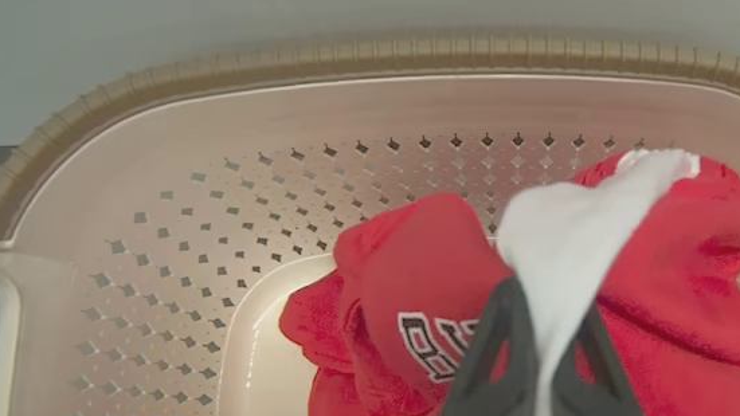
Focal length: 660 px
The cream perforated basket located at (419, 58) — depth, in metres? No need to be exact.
0.22 metres.
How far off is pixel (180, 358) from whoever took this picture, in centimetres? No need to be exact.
29 centimetres.
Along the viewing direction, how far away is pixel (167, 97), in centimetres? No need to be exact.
24 centimetres.
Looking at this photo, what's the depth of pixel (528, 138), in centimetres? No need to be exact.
23 centimetres.
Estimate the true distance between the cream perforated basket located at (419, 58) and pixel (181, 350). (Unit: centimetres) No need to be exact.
16 centimetres.
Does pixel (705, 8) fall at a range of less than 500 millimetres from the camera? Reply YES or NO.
YES.
